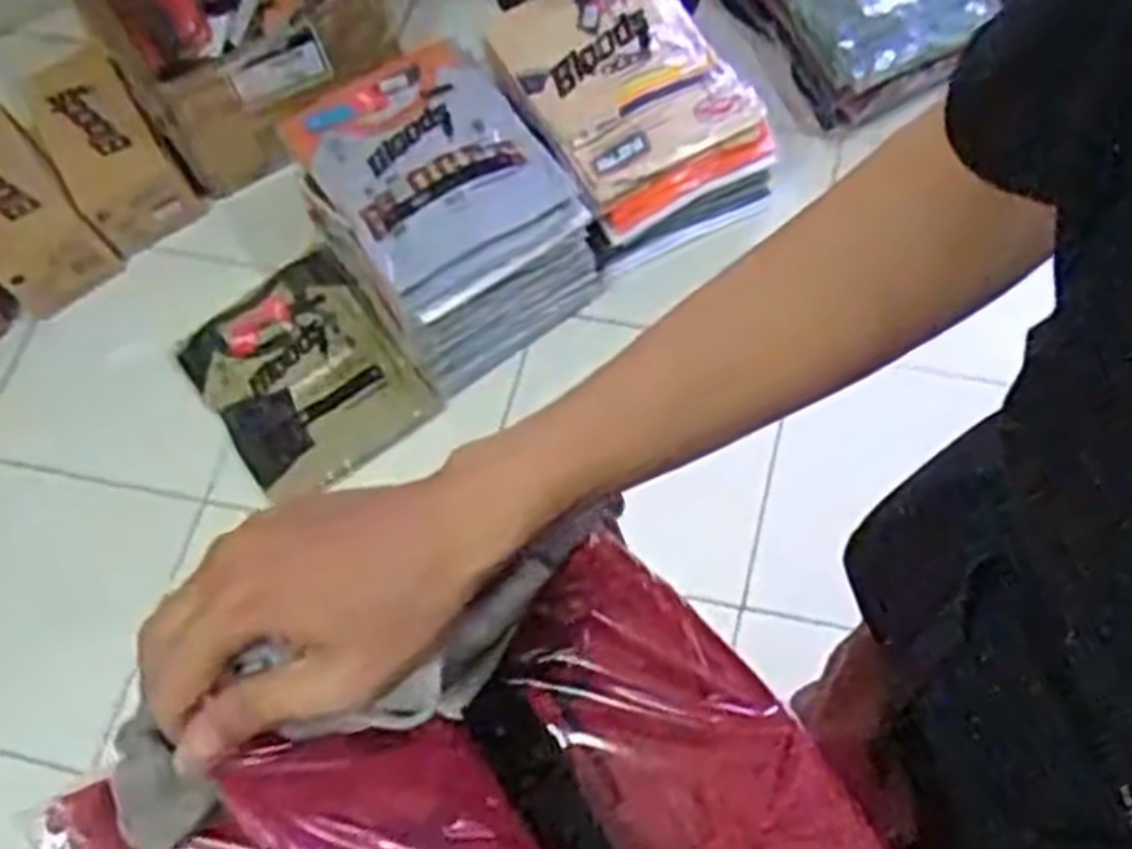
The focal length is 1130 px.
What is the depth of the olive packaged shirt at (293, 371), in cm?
171.0
